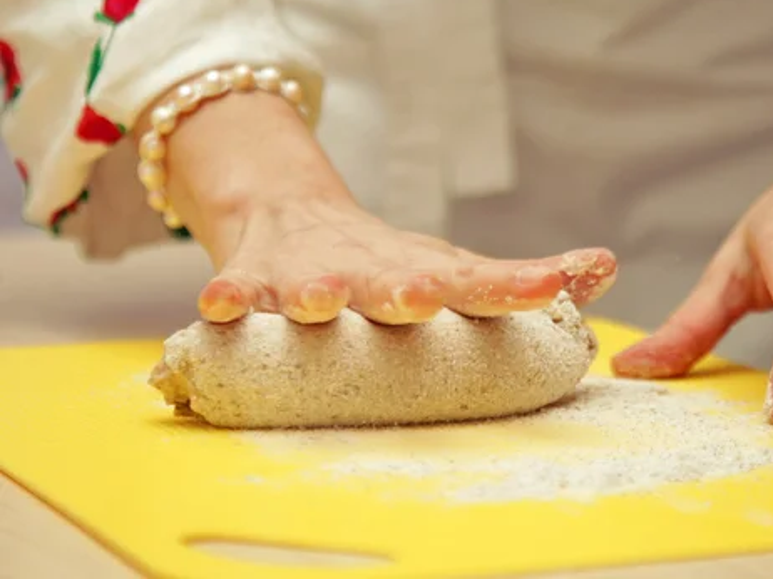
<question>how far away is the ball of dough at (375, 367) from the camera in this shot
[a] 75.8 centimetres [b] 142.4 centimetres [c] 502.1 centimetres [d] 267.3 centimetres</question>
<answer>a</answer>
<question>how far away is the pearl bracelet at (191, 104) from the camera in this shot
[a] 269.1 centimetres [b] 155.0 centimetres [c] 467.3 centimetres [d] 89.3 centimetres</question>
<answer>d</answer>
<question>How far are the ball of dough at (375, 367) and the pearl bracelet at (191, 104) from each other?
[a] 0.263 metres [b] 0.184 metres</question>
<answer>b</answer>
